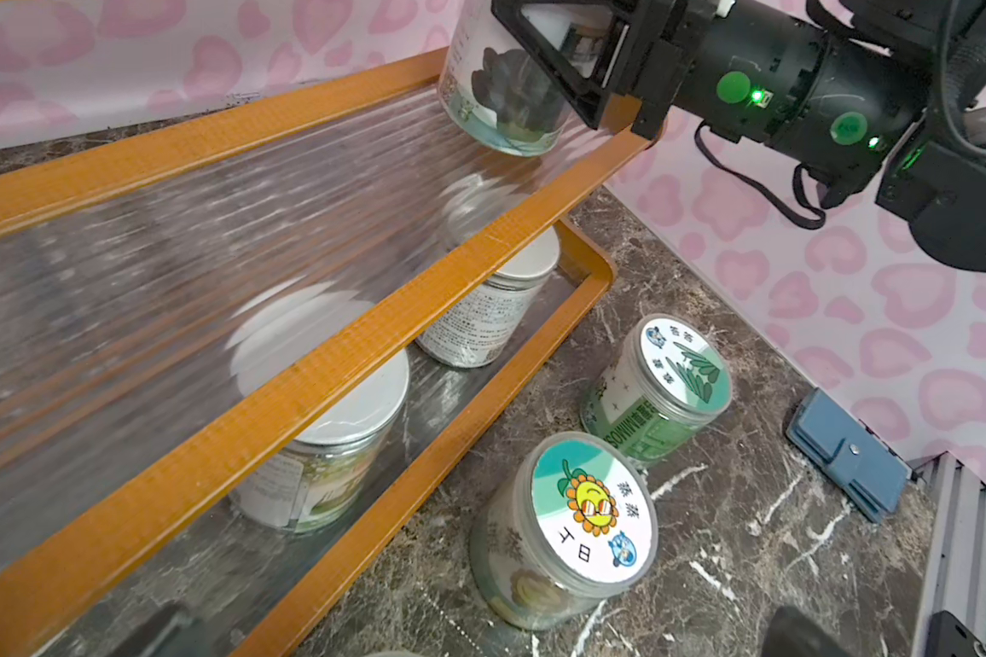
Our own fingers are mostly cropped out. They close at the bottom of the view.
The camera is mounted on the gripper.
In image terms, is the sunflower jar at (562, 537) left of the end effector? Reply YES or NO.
NO
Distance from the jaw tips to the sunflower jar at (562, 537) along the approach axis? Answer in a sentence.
The gripper's remaining advance to be level with the sunflower jar at (562, 537) is 15.4 cm.
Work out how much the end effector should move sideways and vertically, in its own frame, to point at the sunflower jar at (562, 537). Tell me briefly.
The gripper should go 4.3 cm right and 14.5 cm down.
